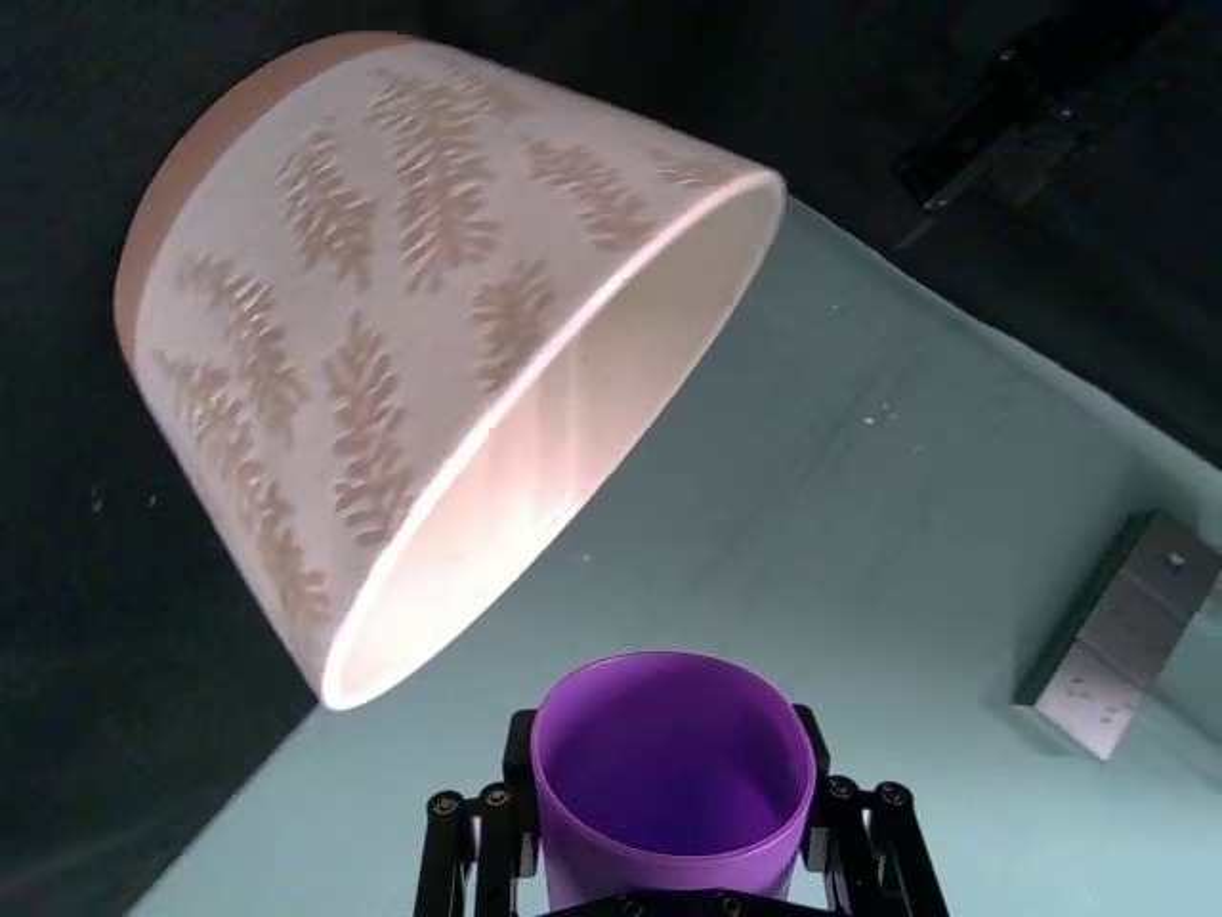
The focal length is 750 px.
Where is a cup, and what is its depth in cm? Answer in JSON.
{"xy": [422, 281], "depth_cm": 10.0}
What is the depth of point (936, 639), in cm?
77.9
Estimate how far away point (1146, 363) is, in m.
0.781
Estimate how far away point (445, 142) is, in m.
0.110
